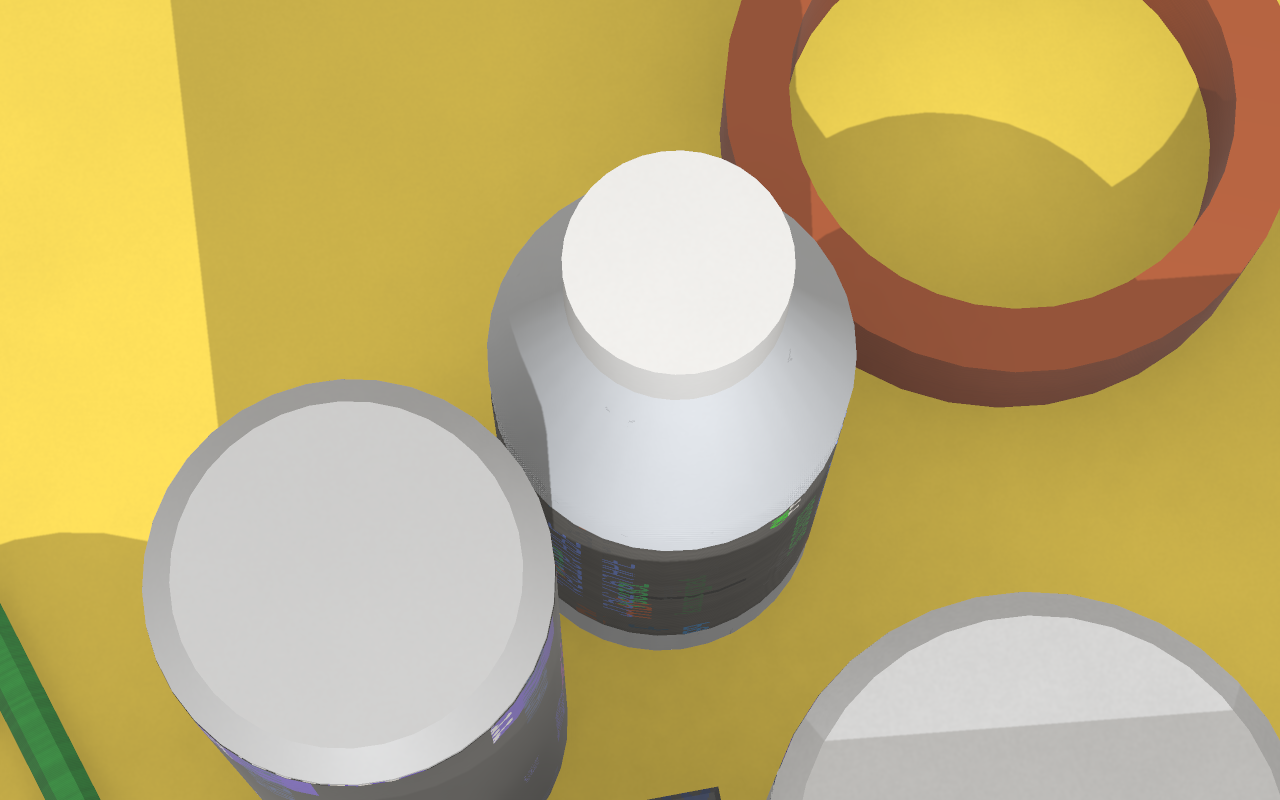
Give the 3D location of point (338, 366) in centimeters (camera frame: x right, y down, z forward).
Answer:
(-5.2, -0.6, 54.3)

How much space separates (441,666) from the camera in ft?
1.295

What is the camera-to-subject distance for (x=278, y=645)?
39.5cm

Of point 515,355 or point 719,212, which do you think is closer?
point 719,212

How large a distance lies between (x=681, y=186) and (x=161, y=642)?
3.48 inches

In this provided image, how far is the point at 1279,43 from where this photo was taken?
534 mm

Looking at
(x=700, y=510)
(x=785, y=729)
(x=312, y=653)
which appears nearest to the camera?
(x=312, y=653)

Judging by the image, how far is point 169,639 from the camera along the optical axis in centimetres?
39.7

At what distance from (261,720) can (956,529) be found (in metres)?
0.177

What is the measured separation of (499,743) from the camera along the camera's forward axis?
1.361 feet

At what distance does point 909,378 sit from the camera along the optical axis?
1.756 feet

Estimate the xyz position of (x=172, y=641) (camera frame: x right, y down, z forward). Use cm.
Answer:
(-5.9, 3.1, 39.6)

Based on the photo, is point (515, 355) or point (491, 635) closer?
point (491, 635)

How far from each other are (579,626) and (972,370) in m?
0.079

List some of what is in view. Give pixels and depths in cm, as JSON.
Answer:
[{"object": "bottle", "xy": [672, 395], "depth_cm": 40.7}]

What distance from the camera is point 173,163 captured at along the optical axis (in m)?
0.552

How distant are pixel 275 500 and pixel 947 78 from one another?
20.0 cm

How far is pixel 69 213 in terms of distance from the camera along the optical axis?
549 millimetres
